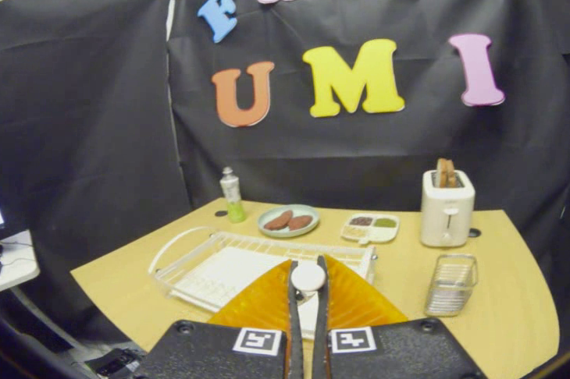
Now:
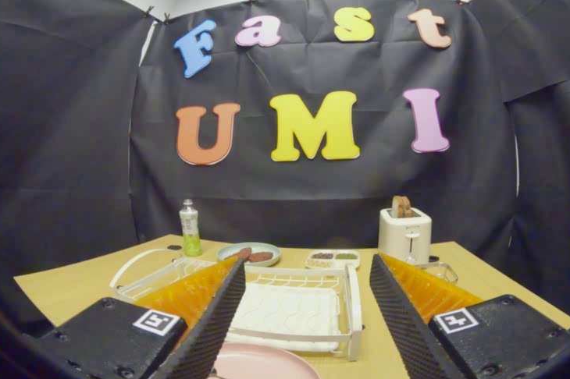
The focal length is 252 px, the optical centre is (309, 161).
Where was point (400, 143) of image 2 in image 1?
[449, 94]
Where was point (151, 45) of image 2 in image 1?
[174, 18]
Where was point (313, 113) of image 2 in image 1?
[350, 65]
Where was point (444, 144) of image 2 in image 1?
[498, 97]
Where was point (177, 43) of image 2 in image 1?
[200, 11]
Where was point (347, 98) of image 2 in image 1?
[385, 47]
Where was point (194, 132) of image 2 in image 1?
[232, 94]
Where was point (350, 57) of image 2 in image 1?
[384, 3]
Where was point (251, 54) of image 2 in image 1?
[276, 10]
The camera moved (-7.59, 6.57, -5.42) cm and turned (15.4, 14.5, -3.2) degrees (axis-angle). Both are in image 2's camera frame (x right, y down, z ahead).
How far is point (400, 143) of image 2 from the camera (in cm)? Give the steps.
Match in image 1: (449, 94)
Lens distortion: too large to triangulate
Depth by eye ≈ 96.4 cm
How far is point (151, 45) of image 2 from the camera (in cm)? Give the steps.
Match in image 1: (174, 18)
Lens distortion: too large to triangulate
Depth by eye ≈ 104.6 cm
